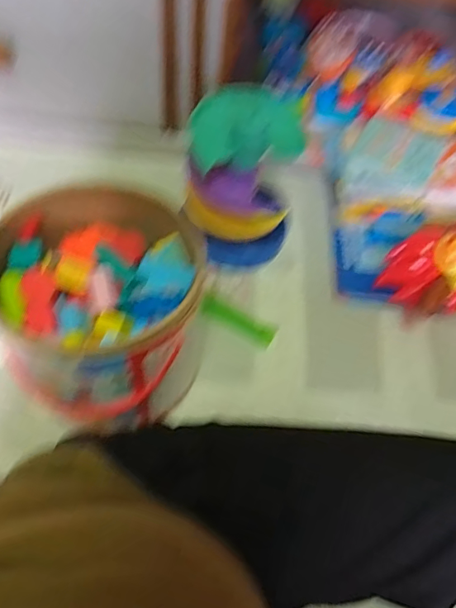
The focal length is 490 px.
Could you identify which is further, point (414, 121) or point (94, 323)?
point (414, 121)

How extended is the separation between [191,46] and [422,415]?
1.952 feet

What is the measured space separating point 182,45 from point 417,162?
0.40 metres

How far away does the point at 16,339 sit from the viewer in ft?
1.65

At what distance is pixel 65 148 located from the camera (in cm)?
81.3

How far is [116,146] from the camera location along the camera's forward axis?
0.81 m

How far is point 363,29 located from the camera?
0.90 metres

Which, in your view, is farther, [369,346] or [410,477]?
[369,346]

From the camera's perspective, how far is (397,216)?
2.570ft

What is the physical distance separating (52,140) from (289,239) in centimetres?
42.4

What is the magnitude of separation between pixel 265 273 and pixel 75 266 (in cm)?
30.7

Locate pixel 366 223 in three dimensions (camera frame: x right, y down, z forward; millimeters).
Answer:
(223, -130, 787)

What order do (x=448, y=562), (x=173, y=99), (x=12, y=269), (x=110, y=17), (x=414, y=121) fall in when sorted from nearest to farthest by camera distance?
(x=448, y=562) < (x=12, y=269) < (x=110, y=17) < (x=173, y=99) < (x=414, y=121)

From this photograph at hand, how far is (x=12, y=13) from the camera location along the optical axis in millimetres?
670

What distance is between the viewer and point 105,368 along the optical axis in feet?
1.52

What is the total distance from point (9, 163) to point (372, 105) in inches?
24.45

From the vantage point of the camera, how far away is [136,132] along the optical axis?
0.79 m

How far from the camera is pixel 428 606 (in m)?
0.40

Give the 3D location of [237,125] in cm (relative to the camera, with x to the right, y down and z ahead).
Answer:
(1.2, -22.6, 61.6)

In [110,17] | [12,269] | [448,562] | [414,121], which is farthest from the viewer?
[414,121]

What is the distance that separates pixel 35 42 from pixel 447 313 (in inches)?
27.82

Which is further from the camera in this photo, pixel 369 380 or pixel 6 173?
pixel 6 173

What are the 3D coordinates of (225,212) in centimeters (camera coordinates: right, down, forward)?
(-0.3, -13.0, 69.7)
